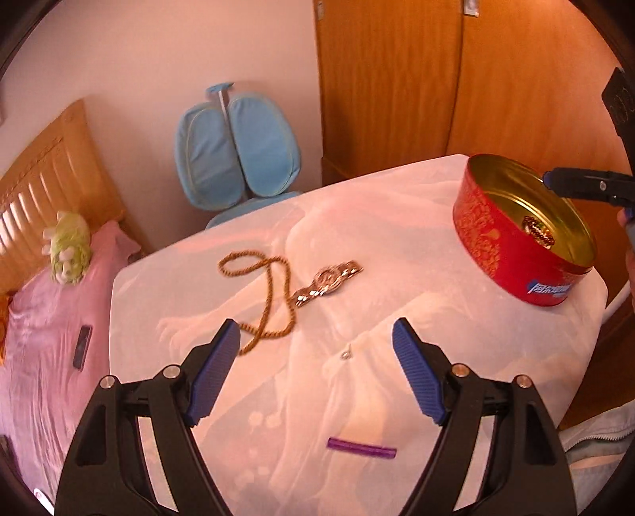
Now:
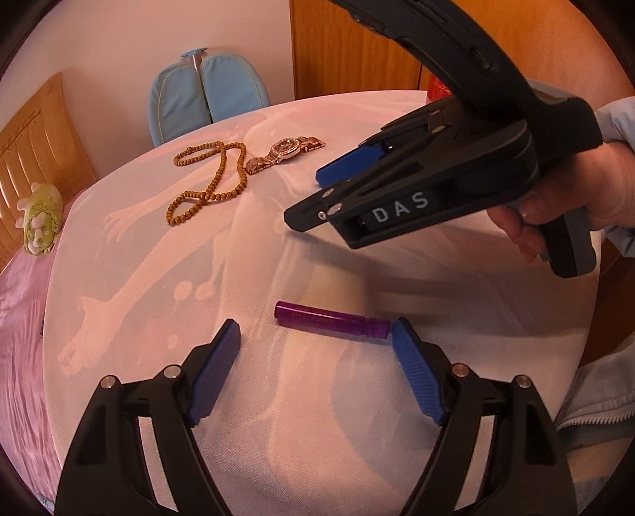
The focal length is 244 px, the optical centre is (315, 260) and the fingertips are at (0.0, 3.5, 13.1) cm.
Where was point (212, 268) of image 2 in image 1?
[277, 403]
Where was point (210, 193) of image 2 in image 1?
[264, 327]
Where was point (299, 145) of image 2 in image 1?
[339, 276]
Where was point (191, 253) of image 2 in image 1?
[257, 388]
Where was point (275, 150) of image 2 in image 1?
[318, 281]
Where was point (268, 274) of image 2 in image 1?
[321, 413]
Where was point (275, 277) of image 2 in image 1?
[325, 417]
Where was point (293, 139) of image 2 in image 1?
[334, 269]
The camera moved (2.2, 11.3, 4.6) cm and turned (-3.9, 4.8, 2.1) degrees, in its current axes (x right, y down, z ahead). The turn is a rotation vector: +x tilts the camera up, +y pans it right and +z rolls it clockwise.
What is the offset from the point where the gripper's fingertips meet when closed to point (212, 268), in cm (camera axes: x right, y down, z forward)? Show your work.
Same point in image 1: (277, 403)
Lens distortion: too large to triangulate
Depth by eye ≈ 15.1 cm
Right of the camera ≈ -6.7 cm
Down from the camera ≈ 0.5 cm
Offset = (right, down, depth) − fingertips = (-6.7, 0.5, 15.1) − (0.0, 3.5, 13.1) = (-6.7, -3.0, 2.0) cm
Between the fingers? no
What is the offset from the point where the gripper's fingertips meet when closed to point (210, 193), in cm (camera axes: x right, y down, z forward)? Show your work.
Same point in image 1: (264, 327)
Lens distortion: too large to triangulate
Depth by eye ≈ 18.7 cm
Right of the camera ≈ -8.9 cm
Down from the camera ≈ -5.6 cm
Offset = (right, down, depth) − fingertips = (-8.9, -5.6, 18.7) − (0.0, 3.5, 13.1) = (-8.9, -9.1, 5.6) cm
Between the fingers? no
